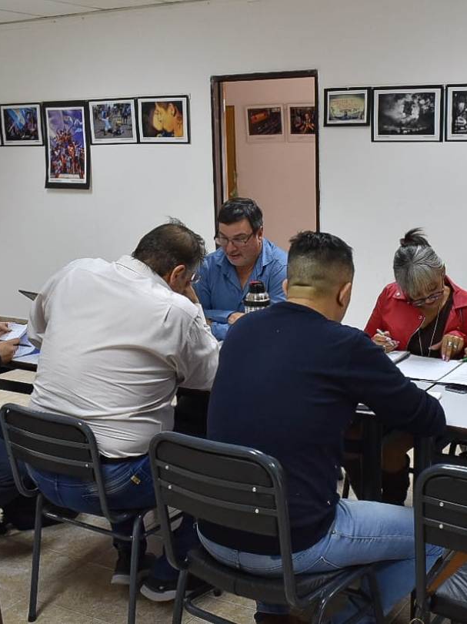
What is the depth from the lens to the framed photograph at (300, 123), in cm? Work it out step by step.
Edges: (301, 104), (301, 140)
Actual size across the view ≈ 31.6 cm
Apparent size = 140 - 104 = 36 px
Focal length ≈ 760 px
Depth = focal length * actual size / apparent size = 760 * 31.6 / 36 = 667.1 cm
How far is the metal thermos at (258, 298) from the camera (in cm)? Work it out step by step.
Edges: (255, 280), (255, 311)
Actual size across the view ≈ 13.0 cm
Apparent size = 311 - 280 = 31 px
Depth = focal length * actual size / apparent size = 760 * 13.0 / 31 = 318.7 cm
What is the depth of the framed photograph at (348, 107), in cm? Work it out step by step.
Edges: (323, 107), (368, 107)
Actual size across the view ≈ 30.2 cm
Apparent size = 368 - 323 = 45 px
Depth = focal length * actual size / apparent size = 760 * 30.2 / 45 = 510.0 cm
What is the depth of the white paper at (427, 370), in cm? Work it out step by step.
Edges: (396, 364), (451, 371)
Actual size across the view ≈ 20.3 cm
Apparent size = sqrt((451 - 396)^2 + (371 - 364)^2) = 55 px
Depth = focal length * actual size / apparent size = 760 * 20.3 / 55 = 280.5 cm
